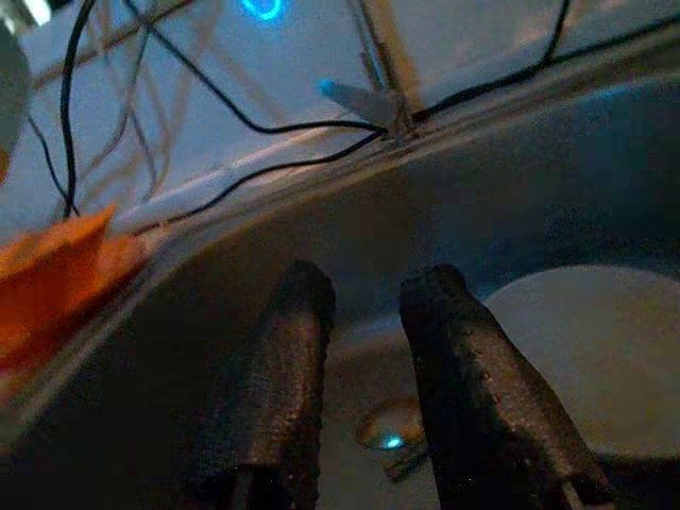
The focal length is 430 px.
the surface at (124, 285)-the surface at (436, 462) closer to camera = the surface at (436, 462)
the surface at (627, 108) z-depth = 12 inches
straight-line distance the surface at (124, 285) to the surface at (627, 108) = 16 inches
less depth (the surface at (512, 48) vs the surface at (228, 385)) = the surface at (228, 385)
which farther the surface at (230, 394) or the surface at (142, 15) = the surface at (142, 15)
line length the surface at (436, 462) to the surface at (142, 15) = 19 inches
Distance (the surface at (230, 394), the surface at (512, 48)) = 17 inches
